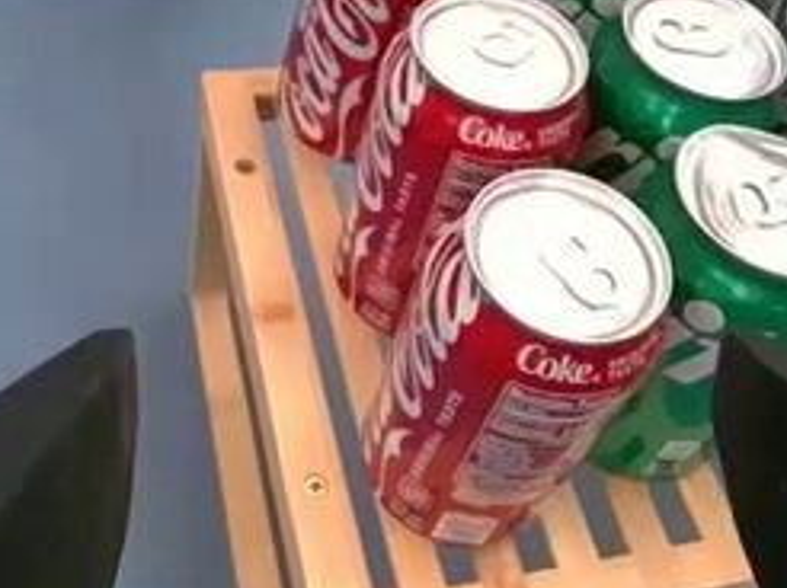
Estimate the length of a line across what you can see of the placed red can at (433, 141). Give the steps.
True span ≈ 10.2 cm
Edges: (343, 227), (561, 20)
Span in the image = √((561 - 343)² + (227 - 20)²) = 301 px
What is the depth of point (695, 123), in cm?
31.5
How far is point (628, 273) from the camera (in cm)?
26.3
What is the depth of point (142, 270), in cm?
59.3
